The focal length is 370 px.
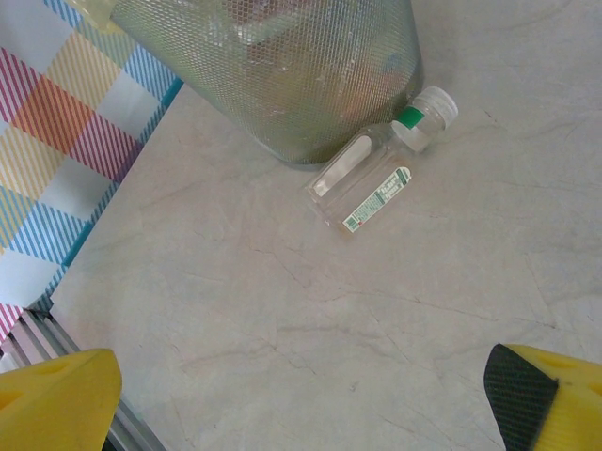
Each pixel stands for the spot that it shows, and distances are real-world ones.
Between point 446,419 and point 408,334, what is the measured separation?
0.222ft

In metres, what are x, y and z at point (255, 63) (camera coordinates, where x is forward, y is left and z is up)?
(0.277, 0.031, 0.123)

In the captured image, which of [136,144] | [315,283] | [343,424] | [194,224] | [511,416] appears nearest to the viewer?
[511,416]

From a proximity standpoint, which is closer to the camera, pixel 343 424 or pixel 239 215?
pixel 343 424

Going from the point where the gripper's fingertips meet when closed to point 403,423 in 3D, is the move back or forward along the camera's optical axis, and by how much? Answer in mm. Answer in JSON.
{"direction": "forward", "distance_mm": 195}

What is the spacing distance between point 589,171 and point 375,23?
0.679 feet

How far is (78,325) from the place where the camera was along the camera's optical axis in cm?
53.8

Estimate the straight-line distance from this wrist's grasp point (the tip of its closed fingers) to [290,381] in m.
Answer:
0.277

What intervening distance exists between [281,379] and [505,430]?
291 millimetres

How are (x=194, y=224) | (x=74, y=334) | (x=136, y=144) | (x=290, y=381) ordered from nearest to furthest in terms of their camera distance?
1. (x=290, y=381)
2. (x=194, y=224)
3. (x=74, y=334)
4. (x=136, y=144)

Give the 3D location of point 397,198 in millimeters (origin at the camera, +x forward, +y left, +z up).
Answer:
(366, -100, 28)

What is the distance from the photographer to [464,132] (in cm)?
35.7

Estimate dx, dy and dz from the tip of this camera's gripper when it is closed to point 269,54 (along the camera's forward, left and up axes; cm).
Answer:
(17.6, 2.1, 16.2)

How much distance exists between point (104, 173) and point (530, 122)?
65.0 cm

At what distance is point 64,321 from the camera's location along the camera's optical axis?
0.559m

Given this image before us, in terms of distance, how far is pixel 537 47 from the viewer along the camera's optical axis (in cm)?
35.4

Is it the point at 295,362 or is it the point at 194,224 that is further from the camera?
the point at 194,224

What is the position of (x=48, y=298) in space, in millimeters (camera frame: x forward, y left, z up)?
(653, 443, -128)

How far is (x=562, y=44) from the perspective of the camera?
1.127 feet

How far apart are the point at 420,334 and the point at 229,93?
260 mm

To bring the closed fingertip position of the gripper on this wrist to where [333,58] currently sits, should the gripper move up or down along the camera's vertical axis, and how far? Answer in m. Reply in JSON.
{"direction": "up", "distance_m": 0.166}

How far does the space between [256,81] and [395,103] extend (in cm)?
14.6

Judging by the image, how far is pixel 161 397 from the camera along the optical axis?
413mm

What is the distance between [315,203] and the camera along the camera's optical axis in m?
0.392

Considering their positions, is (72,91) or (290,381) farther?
(72,91)

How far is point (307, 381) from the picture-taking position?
1.112 ft

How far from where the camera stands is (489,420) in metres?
0.262
